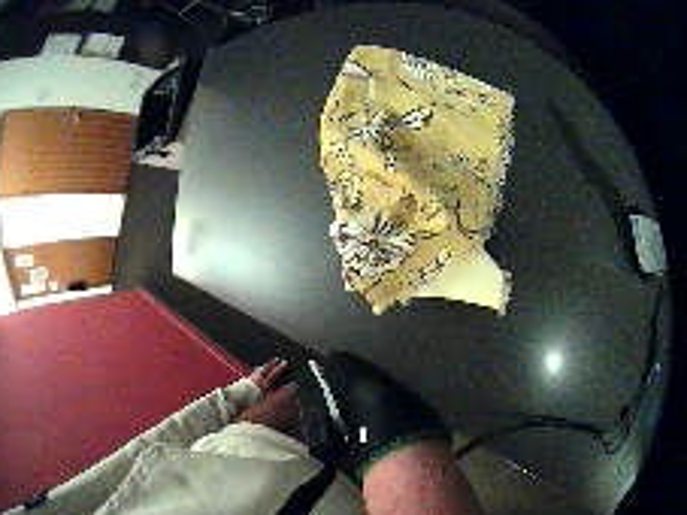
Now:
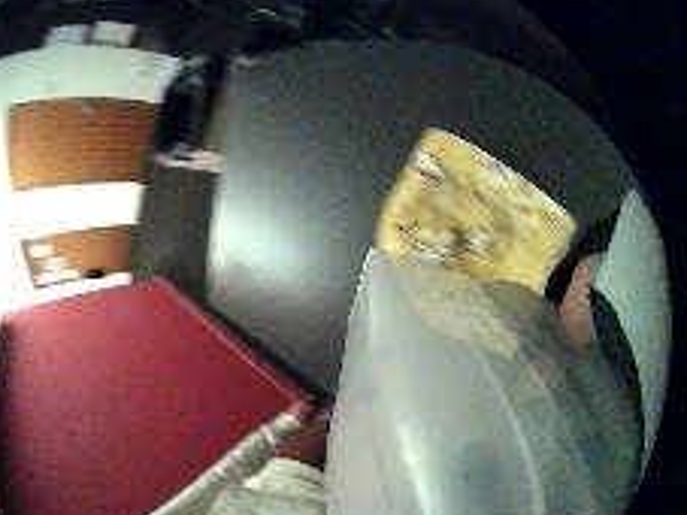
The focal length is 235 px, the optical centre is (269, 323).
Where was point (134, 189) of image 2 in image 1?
[114, 200]
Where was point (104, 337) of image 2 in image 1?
[78, 342]
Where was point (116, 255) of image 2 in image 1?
[95, 266]
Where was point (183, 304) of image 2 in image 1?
[160, 311]
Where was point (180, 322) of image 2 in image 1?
[156, 328]
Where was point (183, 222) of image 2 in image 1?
[161, 229]
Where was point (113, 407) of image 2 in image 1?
[82, 410]
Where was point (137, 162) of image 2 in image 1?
[118, 173]
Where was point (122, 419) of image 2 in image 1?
[90, 422]
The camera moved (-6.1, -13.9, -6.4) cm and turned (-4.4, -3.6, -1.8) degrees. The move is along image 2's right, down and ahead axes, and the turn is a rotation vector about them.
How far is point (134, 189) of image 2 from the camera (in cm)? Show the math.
In image 1: (114, 200)
Lens distortion: too large to triangulate
Estimated depth ≈ 322.3 cm
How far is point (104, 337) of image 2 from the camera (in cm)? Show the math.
In image 1: (78, 342)
Lens distortion: too large to triangulate
Estimated depth ≈ 179.0 cm
